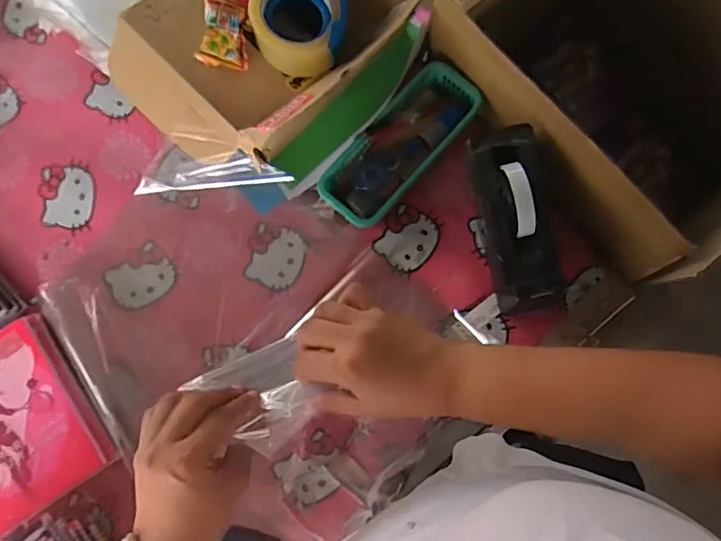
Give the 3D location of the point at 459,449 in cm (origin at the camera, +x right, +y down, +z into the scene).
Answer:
(9.5, 17.0, 47.0)

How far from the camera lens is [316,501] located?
0.600 m

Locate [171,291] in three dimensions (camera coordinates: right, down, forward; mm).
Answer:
(-229, 27, 672)

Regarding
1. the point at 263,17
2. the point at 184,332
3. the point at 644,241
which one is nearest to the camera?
the point at 644,241

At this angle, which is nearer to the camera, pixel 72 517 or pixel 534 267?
pixel 534 267

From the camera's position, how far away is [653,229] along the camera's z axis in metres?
0.509

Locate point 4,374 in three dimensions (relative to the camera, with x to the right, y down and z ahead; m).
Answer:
(-0.393, 0.119, 0.635)

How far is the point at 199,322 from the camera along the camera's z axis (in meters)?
0.658

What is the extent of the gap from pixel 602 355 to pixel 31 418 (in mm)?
611

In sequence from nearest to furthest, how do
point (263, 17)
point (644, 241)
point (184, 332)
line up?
1. point (644, 241)
2. point (263, 17)
3. point (184, 332)

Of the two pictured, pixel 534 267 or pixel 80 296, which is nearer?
pixel 534 267

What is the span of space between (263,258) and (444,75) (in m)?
0.325

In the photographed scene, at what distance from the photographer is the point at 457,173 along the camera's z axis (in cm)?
64.6

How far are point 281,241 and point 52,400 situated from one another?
307 mm

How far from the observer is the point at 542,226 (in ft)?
1.867

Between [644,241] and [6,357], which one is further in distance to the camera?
[6,357]

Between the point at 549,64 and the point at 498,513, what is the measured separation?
778 mm

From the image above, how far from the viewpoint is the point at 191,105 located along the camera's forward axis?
2.088 ft

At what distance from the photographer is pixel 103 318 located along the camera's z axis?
0.663 metres

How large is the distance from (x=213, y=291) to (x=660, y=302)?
4.014 feet

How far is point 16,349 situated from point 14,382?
0.121ft

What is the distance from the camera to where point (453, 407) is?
1.219ft

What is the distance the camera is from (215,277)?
667 millimetres
